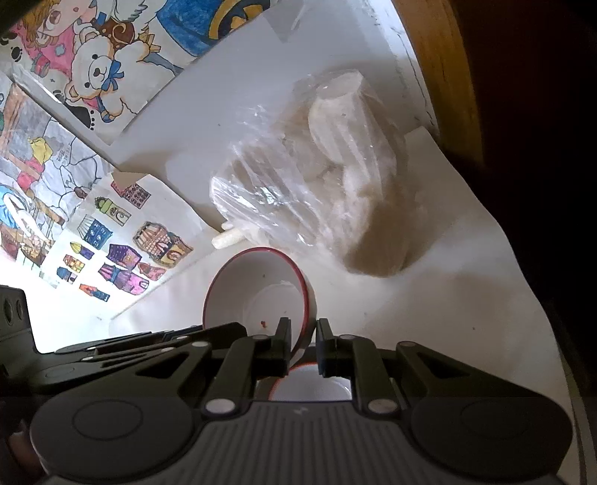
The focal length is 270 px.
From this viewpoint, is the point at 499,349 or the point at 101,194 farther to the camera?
the point at 101,194

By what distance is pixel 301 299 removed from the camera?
0.560 feet

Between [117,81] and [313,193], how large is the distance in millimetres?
265

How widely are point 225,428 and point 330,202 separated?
0.19 m

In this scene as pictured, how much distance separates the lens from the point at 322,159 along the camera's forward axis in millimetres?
220

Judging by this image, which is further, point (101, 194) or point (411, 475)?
point (101, 194)

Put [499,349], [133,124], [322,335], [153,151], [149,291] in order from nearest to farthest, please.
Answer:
1. [322,335]
2. [499,349]
3. [133,124]
4. [153,151]
5. [149,291]

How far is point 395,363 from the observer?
0.09 m

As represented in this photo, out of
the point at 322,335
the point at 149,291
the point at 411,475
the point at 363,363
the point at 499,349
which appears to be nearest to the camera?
the point at 411,475

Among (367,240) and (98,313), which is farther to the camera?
(98,313)

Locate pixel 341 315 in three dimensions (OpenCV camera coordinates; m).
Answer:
(0.040, 0.059, 0.278)

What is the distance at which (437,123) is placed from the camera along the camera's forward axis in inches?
10.60

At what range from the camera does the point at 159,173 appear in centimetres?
32.7

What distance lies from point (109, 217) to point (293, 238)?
31.8 centimetres

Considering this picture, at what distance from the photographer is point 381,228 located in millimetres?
223

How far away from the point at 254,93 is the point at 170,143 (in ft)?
0.40

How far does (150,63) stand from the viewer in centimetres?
21.1

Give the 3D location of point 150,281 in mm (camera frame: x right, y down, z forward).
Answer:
(-301, 46, 490)

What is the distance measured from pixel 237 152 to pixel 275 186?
59mm

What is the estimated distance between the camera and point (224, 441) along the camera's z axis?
0.04 meters

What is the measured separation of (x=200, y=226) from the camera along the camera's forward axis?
0.41 m

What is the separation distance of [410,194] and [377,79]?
0.526ft

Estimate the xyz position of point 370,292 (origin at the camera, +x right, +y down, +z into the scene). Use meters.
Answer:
(0.068, 0.035, 0.272)
